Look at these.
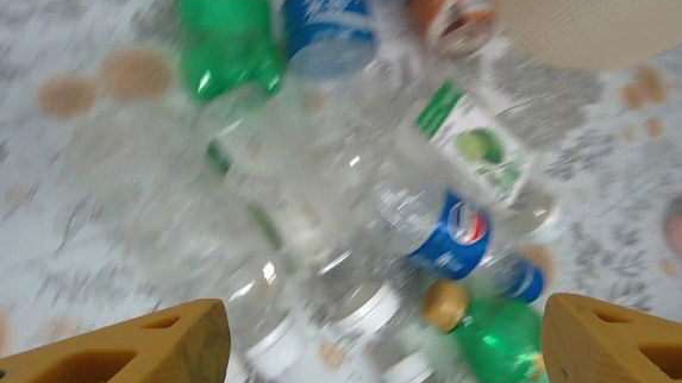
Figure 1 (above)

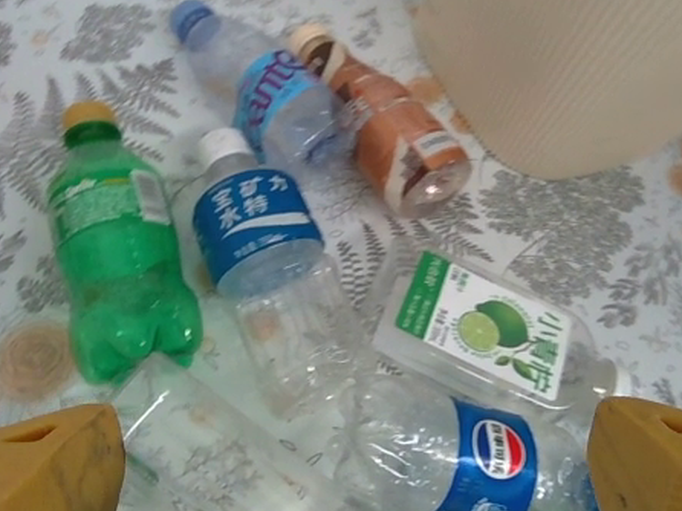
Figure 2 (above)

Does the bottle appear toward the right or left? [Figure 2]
Left

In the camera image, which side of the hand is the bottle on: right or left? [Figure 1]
Right

